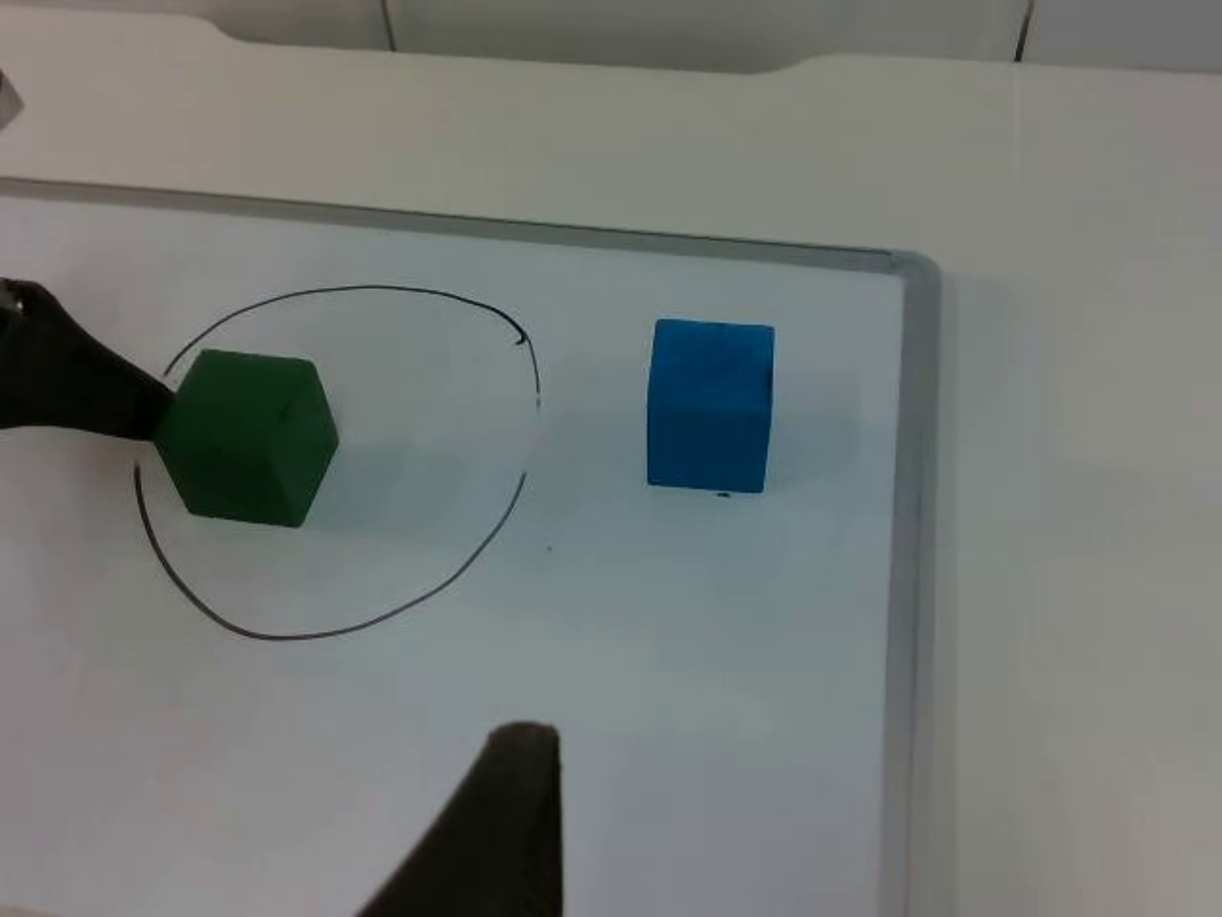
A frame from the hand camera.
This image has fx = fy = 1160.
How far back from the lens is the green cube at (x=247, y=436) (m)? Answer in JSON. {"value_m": 0.443}
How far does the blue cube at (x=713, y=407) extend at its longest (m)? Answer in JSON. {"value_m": 0.069}
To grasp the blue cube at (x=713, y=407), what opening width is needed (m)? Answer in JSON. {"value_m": 0.048}
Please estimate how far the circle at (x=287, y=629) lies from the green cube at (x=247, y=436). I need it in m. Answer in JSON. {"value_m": 0.075}
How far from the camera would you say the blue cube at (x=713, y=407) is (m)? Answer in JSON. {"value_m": 0.443}
